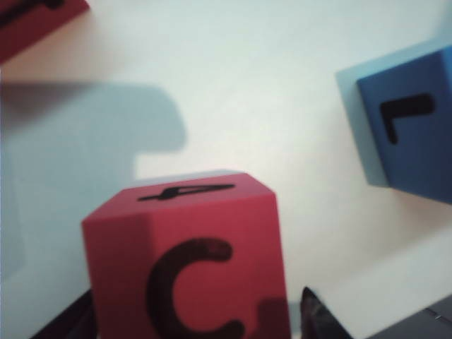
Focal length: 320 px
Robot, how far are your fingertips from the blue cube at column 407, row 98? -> 0.094 m
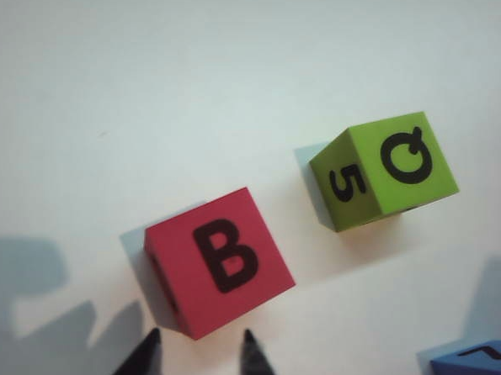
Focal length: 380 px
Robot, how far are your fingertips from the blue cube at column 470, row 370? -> 0.177 m
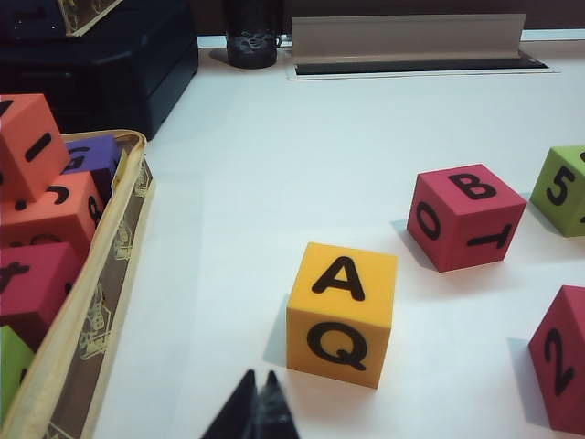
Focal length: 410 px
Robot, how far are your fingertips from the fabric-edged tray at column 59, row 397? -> 0.122 m
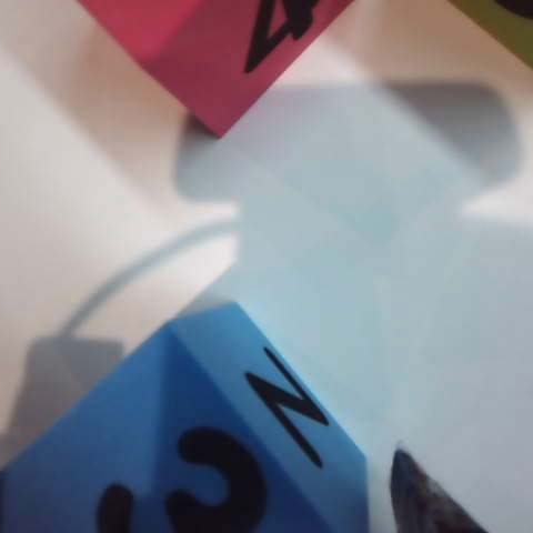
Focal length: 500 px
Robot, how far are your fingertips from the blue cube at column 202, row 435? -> 0.017 m
